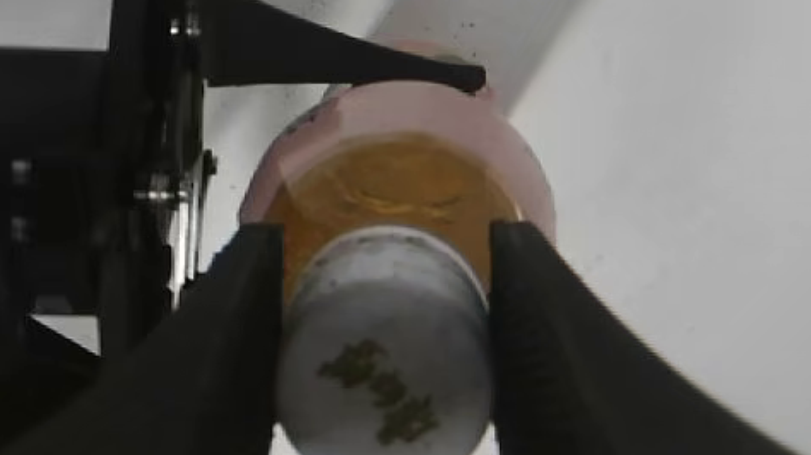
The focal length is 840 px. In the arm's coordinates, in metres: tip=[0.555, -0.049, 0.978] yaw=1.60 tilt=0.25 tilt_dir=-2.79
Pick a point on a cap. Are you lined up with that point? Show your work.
Cap: pixel (382, 361)
Spot straight below the gripper: (390, 286)
Gap right in the image: about 0.000 m
Gap up in the image: about -0.003 m
Image right, in the arm's axes = (cos(yaw), sin(yaw)) = (cos(1.60), sin(1.60)) = (-0.029, 1.000)
Image up, in the arm's axes = (-sin(yaw), cos(yaw)) = (-1.000, -0.029)
Move = gap right * image right + gap up * image up = 0.000 * (-0.029, 1.000) + (-0.003) * (-1.000, -0.029) = (0.003, 0.000) m
Target = tip + move = (0.555, -0.049) + (0.003, 0.000) = (0.558, -0.049) m
Distance to move = sqrt(0.003^2 + 0.000^2) = 0.003 m
Lined up (within 0.02 m)? 0.003 < 0.02, so yes
